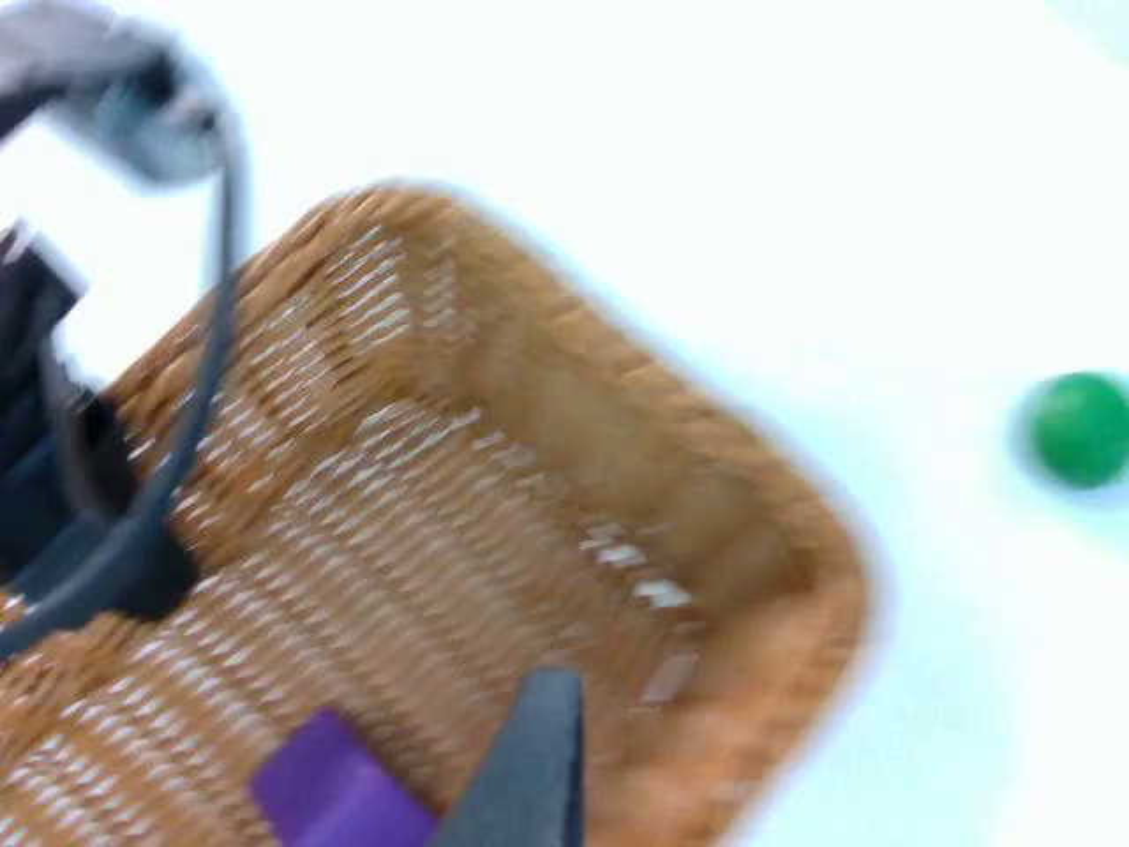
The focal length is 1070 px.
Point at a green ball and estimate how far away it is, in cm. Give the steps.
Pixel: (1080, 422)
Opposite edges: (1080, 373), (1080, 487)
Size in the image = 487 - 373 = 114 px
Actual size: about 4.3 cm
Depth = focal length * actual size / size in the image = 1070 * 4.3 / 114 = 40.4 cm
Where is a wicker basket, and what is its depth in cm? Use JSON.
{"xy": [456, 489], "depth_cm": 41.4}
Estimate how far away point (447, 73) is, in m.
0.497
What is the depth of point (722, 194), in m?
0.471
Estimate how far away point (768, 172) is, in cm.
47.6
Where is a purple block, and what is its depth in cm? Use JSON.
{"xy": [323, 793], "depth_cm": 35.4}
